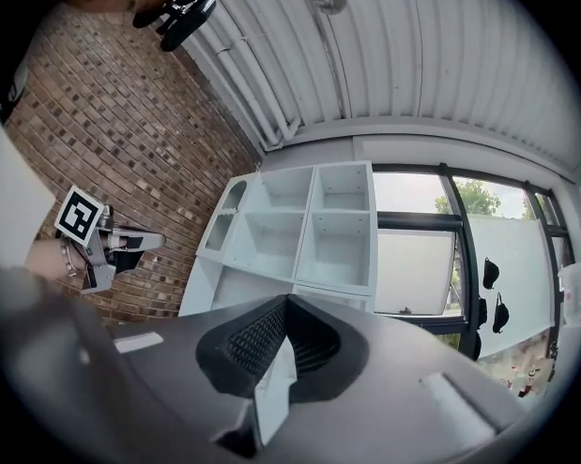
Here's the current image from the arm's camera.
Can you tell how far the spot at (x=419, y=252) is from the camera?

97.5 cm

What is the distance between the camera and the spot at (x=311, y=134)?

131.7 cm

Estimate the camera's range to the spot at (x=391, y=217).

104.5 cm

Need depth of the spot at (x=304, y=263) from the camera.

59.1 cm

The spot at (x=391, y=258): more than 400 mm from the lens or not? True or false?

true

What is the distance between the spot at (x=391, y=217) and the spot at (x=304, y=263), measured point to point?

94.8 cm

